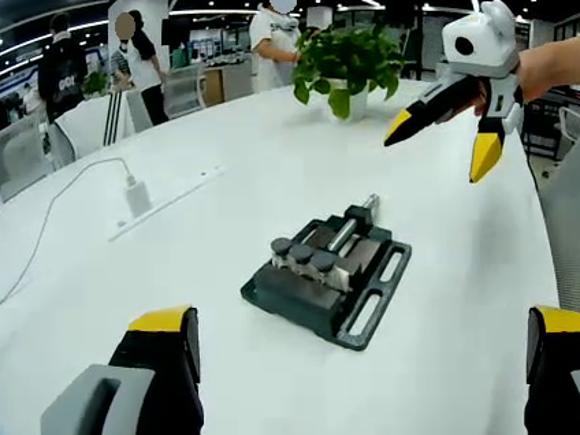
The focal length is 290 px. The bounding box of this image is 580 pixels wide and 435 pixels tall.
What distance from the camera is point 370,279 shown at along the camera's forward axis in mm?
279

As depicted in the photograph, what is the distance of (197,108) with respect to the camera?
315.0 cm

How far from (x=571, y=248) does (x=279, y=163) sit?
20.70 inches

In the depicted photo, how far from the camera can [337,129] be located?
2.445ft

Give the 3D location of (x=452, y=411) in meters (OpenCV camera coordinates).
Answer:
(0.108, 0.152, 0.157)

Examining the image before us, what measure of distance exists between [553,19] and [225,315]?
25.062 feet

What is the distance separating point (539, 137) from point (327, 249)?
2.966 m

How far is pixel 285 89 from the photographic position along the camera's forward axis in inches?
56.67

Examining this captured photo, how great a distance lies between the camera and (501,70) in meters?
0.203

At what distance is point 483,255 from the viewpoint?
0.287m

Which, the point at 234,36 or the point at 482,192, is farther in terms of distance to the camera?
the point at 234,36

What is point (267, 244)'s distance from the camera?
362 millimetres

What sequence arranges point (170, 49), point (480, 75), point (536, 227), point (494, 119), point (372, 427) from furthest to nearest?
point (170, 49)
point (536, 227)
point (480, 75)
point (494, 119)
point (372, 427)

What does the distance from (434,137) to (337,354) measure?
627 millimetres

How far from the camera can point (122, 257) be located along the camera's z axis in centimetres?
35.9

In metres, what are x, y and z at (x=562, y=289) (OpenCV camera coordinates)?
(0.308, 0.098, 0.218)

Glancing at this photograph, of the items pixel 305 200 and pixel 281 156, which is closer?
pixel 305 200

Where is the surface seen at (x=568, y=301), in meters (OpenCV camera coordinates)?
(0.297, 0.108, 0.200)

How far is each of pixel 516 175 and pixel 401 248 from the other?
360 millimetres

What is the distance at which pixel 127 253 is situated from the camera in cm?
36.6

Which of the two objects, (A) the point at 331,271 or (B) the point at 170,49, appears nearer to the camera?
(A) the point at 331,271

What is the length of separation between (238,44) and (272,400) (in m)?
6.915

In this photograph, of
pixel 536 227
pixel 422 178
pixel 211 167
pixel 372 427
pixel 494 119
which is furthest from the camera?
pixel 211 167
